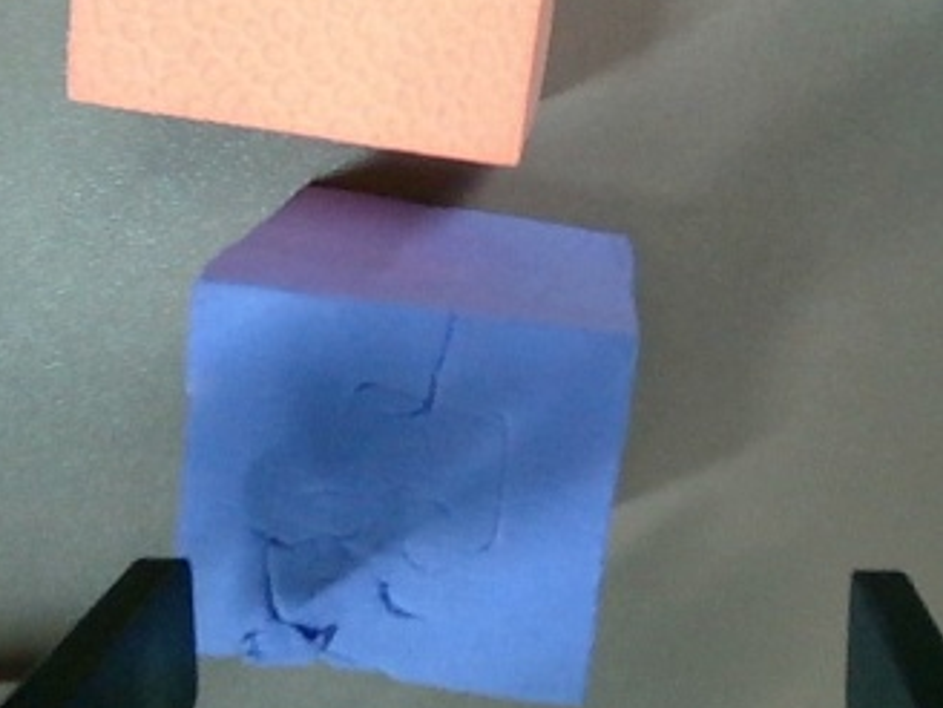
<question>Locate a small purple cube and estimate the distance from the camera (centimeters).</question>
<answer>column 403, row 482, 15.7 centimeters</answer>
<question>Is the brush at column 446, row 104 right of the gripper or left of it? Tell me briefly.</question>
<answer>No brush in view, so I can't say.</answer>
